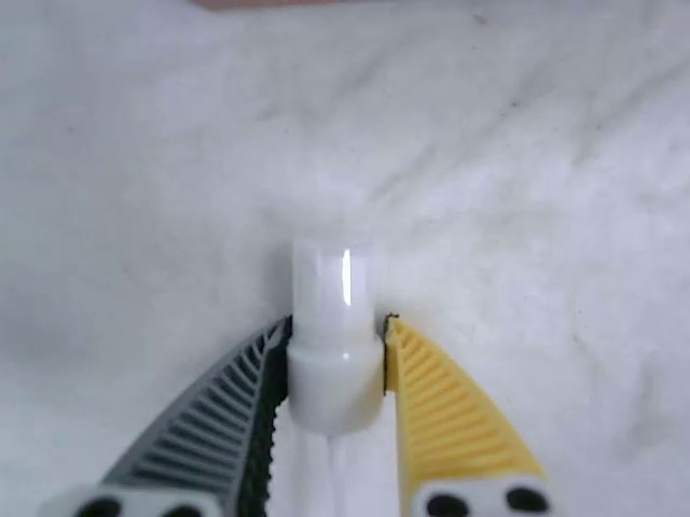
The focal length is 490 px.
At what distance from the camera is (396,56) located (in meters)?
0.115

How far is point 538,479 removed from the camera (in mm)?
73

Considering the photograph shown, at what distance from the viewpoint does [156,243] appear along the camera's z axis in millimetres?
123

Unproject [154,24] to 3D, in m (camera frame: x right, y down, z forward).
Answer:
(-0.044, -0.054, 0.111)

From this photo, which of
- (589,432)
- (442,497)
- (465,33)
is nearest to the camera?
(442,497)

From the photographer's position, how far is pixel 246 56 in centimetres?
11.4

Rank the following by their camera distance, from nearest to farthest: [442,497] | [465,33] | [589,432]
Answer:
[442,497]
[465,33]
[589,432]

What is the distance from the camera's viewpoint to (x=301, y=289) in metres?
0.116

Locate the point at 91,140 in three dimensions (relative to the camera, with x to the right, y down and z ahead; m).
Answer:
(-0.061, -0.029, 0.117)

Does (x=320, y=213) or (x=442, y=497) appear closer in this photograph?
(x=442, y=497)

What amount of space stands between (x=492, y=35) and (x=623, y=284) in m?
0.073

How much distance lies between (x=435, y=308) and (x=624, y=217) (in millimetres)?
54

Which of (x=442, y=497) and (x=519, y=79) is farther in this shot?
(x=519, y=79)

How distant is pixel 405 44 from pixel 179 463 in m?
0.100

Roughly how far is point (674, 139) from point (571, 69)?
0.032 metres

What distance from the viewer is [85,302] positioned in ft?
0.413

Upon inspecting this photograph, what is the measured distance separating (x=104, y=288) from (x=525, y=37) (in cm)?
12.1

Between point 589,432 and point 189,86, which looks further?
point 589,432

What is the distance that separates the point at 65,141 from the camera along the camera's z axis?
117 millimetres

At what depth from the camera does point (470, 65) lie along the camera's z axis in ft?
0.380

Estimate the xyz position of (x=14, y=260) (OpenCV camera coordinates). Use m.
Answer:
(-0.083, 0.000, 0.122)

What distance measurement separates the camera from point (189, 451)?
0.272 feet

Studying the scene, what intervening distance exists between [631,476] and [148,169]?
0.161 metres
